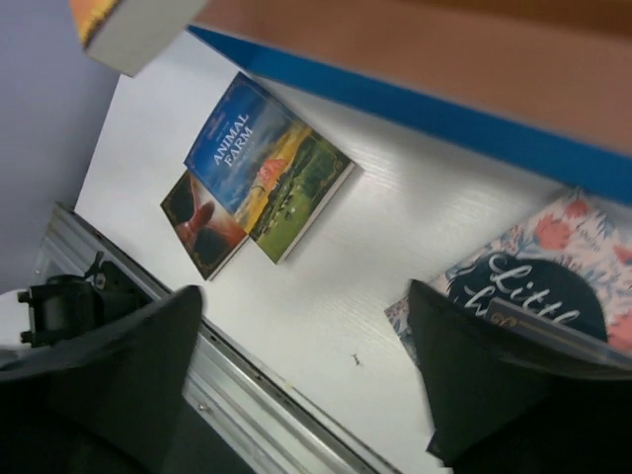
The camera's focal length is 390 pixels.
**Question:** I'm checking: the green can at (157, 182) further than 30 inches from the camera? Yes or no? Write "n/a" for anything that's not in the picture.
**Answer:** n/a

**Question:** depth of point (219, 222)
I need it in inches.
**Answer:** 19.7 inches

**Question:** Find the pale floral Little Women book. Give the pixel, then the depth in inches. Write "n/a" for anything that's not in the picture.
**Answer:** (553, 286), 12.2 inches

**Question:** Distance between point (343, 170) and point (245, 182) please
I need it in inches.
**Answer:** 5.1 inches

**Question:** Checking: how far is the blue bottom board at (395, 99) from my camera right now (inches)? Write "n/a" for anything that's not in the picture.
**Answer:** 15.6 inches

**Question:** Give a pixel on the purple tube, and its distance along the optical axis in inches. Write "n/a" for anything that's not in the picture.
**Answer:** n/a

